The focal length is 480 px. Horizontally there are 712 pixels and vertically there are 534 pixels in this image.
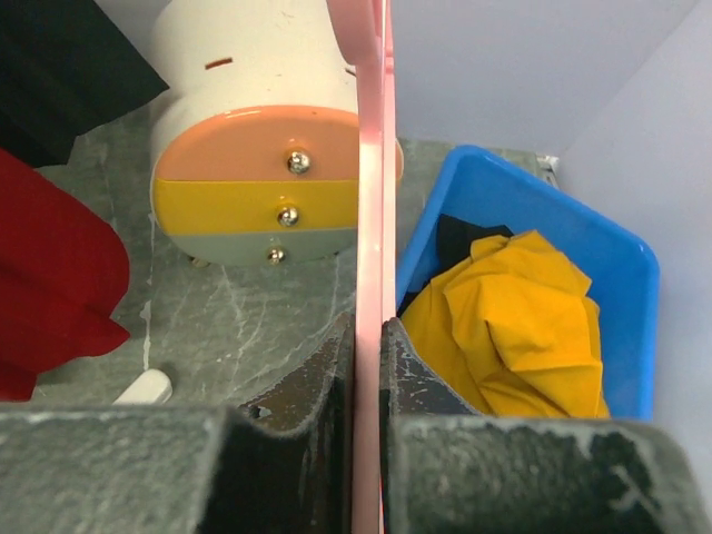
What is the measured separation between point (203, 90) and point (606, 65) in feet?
1.921

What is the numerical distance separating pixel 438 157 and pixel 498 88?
0.135 metres

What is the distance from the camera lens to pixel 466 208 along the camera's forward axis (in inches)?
25.62

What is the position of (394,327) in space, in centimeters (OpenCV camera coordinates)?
(1.1, 1.6, 12.9)

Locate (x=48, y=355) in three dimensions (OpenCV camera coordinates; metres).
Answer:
(-0.235, 0.068, 0.385)

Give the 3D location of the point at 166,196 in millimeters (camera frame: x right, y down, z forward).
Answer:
(-159, -60, 419)

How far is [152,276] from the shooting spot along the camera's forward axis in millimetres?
547

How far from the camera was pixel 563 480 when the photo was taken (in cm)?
3.1

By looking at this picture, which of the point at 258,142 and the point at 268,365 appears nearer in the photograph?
the point at 258,142

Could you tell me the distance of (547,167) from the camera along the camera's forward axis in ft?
2.769

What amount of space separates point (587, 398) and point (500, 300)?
0.136m

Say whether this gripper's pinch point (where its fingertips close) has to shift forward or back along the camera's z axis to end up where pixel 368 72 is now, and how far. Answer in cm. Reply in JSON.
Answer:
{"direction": "back", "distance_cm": 2.9}

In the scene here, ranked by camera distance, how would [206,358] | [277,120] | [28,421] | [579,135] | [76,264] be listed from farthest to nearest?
1. [579,135]
2. [206,358]
3. [277,120]
4. [76,264]
5. [28,421]

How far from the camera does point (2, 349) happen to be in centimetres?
36.1

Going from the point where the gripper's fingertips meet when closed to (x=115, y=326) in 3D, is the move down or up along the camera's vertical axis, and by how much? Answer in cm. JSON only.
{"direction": "down", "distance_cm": 2.9}

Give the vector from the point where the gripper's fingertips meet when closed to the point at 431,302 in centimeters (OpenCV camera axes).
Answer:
(7.5, 1.9, 35.6)

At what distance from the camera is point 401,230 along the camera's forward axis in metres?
0.667

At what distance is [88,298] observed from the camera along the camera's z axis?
1.142ft

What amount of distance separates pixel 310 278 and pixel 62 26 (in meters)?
0.352

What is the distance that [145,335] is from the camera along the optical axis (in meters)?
0.514

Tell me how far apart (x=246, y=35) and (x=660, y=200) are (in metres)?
0.587

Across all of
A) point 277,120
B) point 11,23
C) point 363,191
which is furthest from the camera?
point 277,120

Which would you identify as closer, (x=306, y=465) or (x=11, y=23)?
(x=306, y=465)

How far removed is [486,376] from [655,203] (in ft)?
1.335

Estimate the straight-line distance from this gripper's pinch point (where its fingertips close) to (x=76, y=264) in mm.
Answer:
271

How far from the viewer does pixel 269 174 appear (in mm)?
421
